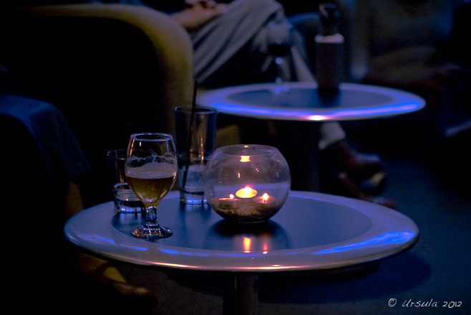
dist the black straw near x=190, y=135 to pixel x=46, y=209	0.6 m
dist pixel x=11, y=217 to the wine glass near x=151, y=177	0.7 m
dist the glass bowl near x=247, y=182 to pixel x=270, y=260	0.2 m
